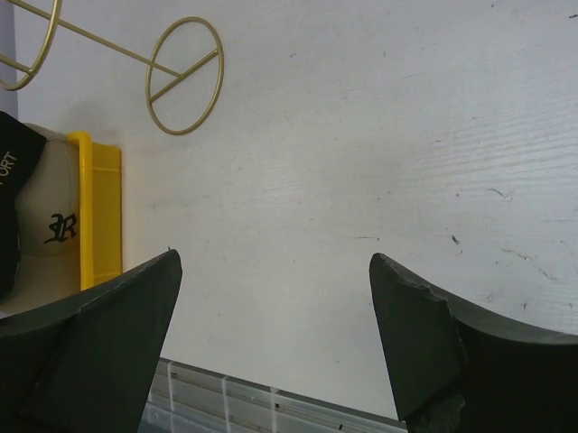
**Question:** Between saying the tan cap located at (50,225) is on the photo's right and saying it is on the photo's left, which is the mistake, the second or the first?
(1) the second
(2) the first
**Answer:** 2

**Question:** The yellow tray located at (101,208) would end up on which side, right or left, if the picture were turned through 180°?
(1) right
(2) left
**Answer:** 1

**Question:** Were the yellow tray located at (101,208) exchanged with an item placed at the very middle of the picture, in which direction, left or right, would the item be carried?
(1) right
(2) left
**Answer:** 2

